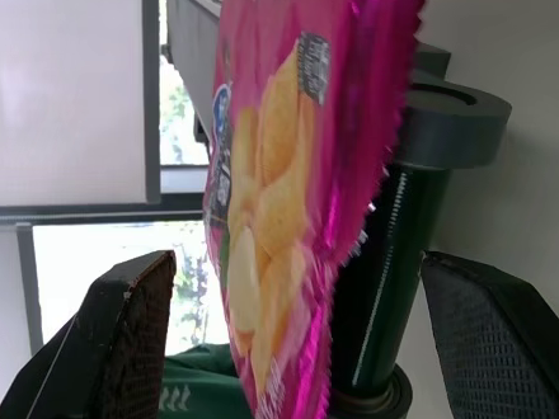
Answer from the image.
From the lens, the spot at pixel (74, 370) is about 62 mm away.
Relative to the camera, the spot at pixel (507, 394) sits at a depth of 71 mm.
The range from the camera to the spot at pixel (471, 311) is 82 mm.
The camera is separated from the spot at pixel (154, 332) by 84 mm.
